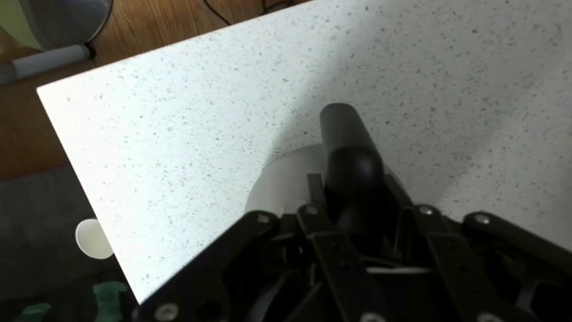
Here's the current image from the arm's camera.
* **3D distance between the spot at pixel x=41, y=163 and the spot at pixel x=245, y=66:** 1426mm
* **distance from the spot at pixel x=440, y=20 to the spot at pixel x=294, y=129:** 151mm
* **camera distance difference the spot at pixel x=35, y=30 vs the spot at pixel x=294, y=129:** 866mm
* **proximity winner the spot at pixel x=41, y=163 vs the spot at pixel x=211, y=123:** The spot at pixel x=211, y=123
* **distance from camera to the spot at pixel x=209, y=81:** 295mm
